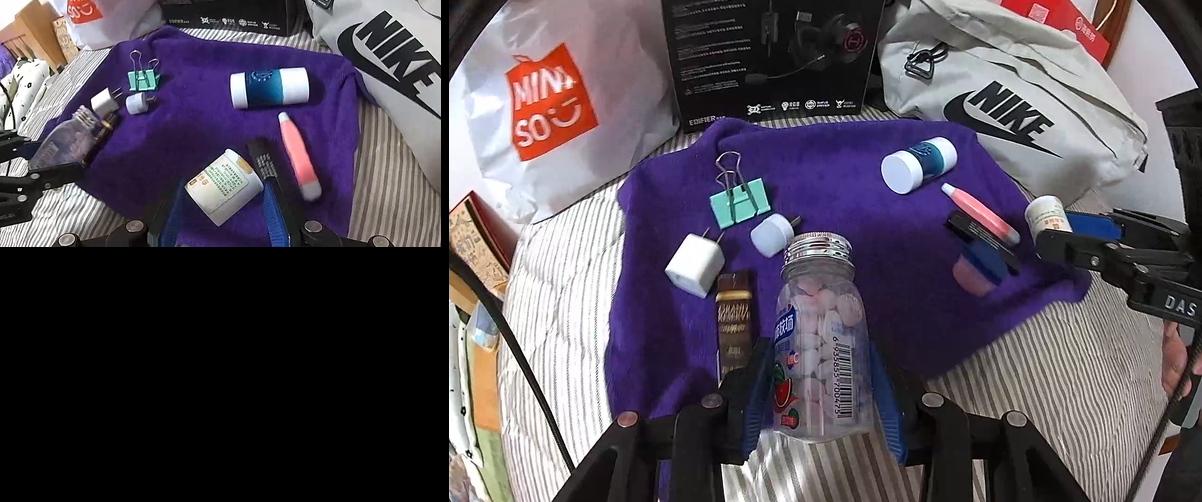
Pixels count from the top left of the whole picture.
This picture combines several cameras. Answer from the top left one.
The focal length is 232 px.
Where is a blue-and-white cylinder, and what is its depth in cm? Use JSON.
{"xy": [268, 91], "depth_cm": 21.2}
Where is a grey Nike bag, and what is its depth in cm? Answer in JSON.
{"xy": [419, 63], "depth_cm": 12.9}
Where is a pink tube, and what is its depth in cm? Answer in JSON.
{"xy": [298, 157], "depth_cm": 18.7}
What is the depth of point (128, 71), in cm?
31.2
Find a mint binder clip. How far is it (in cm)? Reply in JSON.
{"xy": [142, 80], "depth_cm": 28.4}
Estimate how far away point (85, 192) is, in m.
0.226
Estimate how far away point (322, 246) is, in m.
0.065
